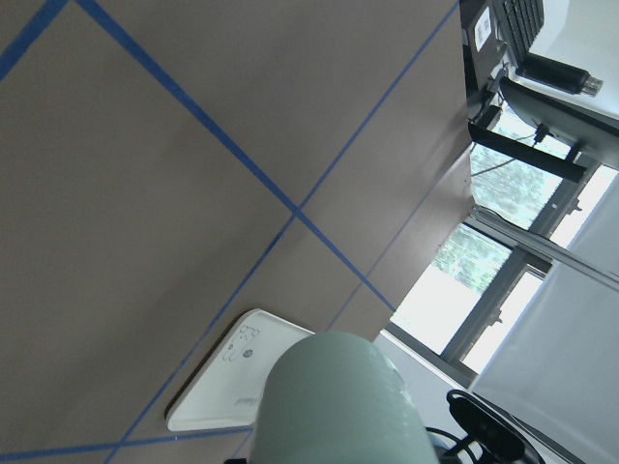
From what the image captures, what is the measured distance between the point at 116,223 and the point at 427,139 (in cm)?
59.6

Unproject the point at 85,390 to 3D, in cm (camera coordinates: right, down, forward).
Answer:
(-24.8, 17.3, 49.6)

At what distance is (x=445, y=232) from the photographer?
125.3cm

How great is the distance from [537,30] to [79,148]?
51.10 inches

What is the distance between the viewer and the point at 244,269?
1.987 ft

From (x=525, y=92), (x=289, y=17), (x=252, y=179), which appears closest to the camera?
(x=289, y=17)

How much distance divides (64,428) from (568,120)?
0.95 metres

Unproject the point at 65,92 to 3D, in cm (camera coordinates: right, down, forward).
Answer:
(-17.4, -10.1, 32.0)

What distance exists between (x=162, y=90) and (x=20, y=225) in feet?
0.51

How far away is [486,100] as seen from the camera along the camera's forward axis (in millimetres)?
1082

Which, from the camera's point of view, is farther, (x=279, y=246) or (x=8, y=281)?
(x=279, y=246)

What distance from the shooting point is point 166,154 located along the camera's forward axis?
0.41m

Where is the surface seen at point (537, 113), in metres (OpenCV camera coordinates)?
(0.477, -0.253, 0.939)

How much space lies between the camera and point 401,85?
2.170 feet

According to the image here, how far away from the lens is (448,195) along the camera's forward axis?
110.4 centimetres

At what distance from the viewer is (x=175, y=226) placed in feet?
1.54

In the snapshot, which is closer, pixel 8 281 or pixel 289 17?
pixel 8 281

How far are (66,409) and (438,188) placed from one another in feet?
2.72

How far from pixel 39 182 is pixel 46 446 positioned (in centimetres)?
32.7

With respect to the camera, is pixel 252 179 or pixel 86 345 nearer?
pixel 86 345

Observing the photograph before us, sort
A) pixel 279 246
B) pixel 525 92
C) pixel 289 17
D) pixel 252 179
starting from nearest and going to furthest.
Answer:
pixel 289 17
pixel 252 179
pixel 279 246
pixel 525 92

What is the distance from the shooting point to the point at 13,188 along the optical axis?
0.33 m

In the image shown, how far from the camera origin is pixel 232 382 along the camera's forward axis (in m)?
0.75
